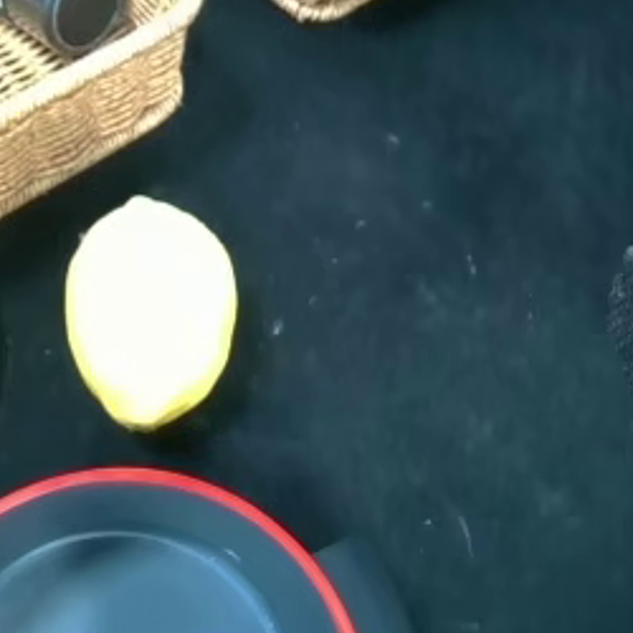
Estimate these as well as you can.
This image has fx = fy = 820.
To slide the lemon away from the centre of the photo, which side of it should you push on, left or right?
a) left
b) right
b)
Does a leftward nudge carry the lemon away from the centre or toward the centre of the image?
a) toward the centre
b) away from the centre
b)
